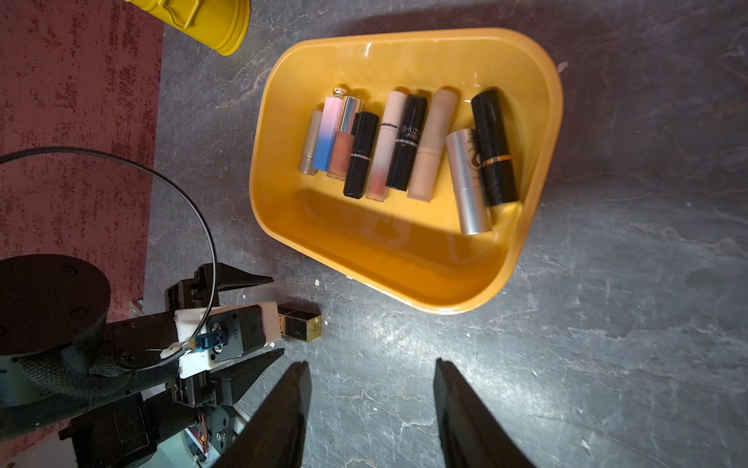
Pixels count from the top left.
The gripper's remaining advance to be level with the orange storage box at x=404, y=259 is 145 millimetres.
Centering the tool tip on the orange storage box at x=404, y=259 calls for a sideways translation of 31 millimetres right.
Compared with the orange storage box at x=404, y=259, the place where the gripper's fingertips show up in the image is lower.
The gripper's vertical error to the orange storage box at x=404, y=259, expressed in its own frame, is 45 millimetres down.
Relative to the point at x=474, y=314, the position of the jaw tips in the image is lower.
